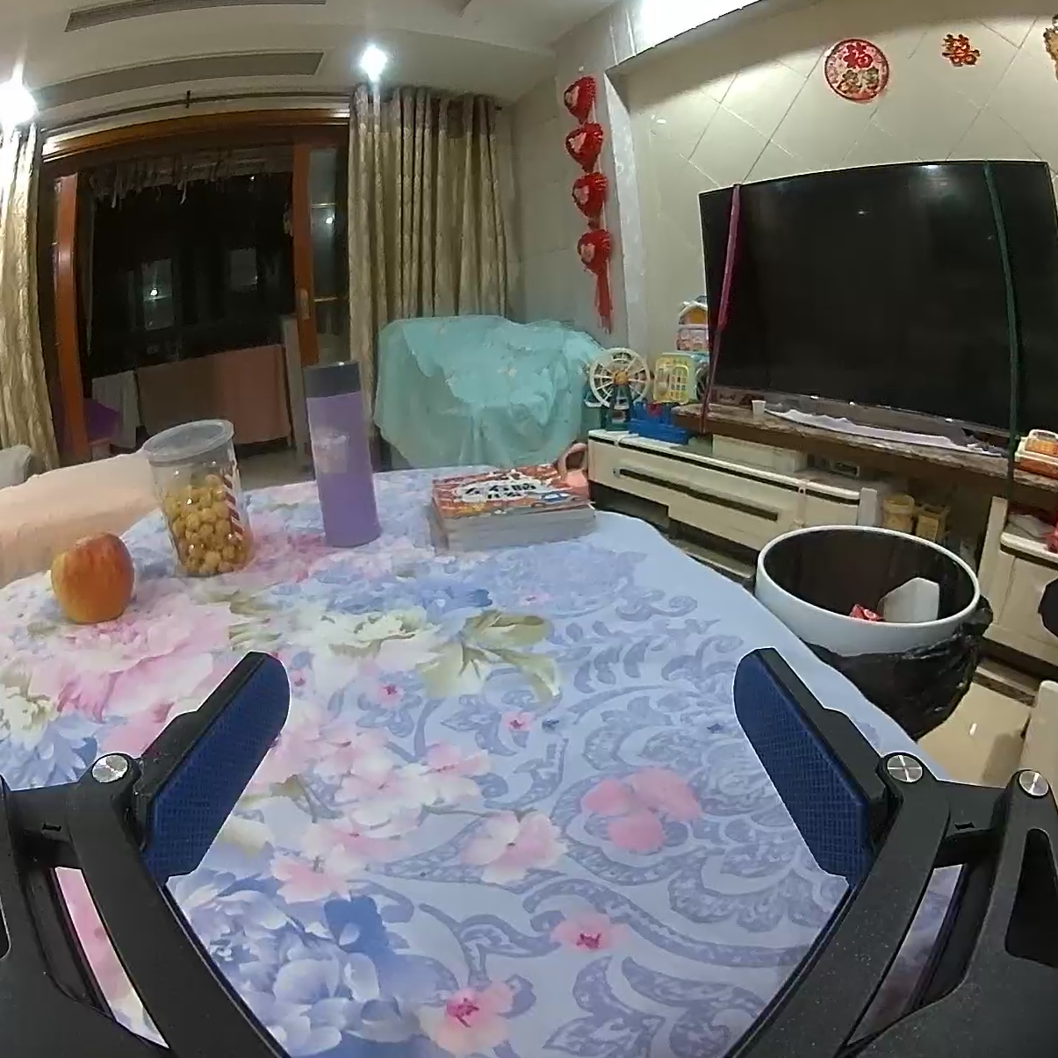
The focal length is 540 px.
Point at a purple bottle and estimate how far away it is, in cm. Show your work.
Position in the image: (342, 454)
Edge pixels: (312, 459), (370, 451)
Apparent span = √((370 − 312)² + (459 − 451)²) = 59 px
True span ≈ 6.1 cm
Distance from the camera = focal length × true span ÷ apparent span = 540 × 6.1 ÷ 59 = 55.8 cm
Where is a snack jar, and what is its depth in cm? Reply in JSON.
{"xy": [197, 498], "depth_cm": 47.9}
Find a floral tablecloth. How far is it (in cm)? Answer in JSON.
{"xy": [446, 713], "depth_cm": 29.0}
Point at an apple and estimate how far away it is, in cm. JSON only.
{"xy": [92, 577], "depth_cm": 37.9}
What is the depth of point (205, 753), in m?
0.07
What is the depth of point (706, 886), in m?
0.17
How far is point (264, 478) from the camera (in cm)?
301.4
